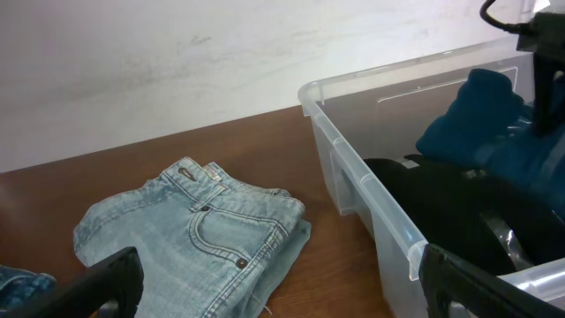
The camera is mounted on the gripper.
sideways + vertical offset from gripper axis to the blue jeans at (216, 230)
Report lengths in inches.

It's 2.8 in left and 5.0 in down in the gripper's frame.

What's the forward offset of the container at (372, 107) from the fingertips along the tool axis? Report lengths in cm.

About 28.1 cm.

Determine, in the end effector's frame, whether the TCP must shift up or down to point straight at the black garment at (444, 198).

Go down.

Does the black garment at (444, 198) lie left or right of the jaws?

From what I can see, right.

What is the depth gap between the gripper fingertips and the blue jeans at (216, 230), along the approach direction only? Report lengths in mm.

Something like 166 mm.

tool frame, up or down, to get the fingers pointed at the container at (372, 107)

For pointing at the container at (372, 107), the required vertical shift in the gripper frame is down.

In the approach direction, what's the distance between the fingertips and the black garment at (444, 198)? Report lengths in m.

It's 0.135 m.

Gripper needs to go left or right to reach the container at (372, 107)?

right

